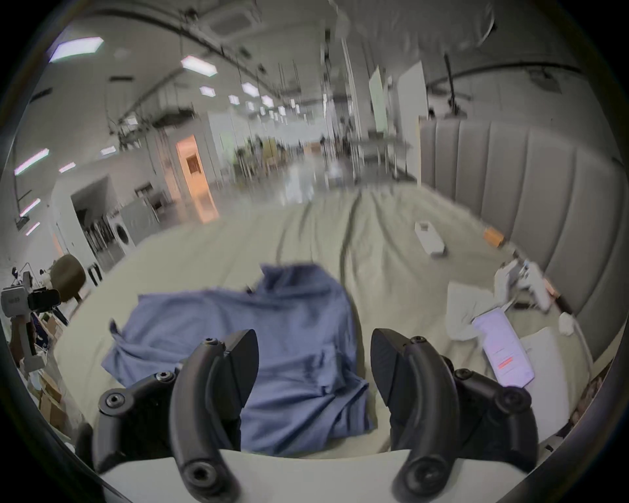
At what distance from the camera does the spot at (x=359, y=278) appear? Answer: approximately 39.7 centimeters
What is the true 3D distance from the spot at (x=359, y=278) to the spot at (x=383, y=307)? Answer: approximately 9.2 centimeters
Measure the spot at (x=174, y=307) to the spot at (x=440, y=329), straight line. Answer: approximately 60.5 centimeters
How far apart, point to point, are the spot at (x=380, y=230) and the spot at (x=455, y=361)? Answer: approximately 41.8 centimeters
From where the camera stands, is the spot at (x=174, y=307) or the spot at (x=383, y=307) closer? Answer: the spot at (x=383, y=307)
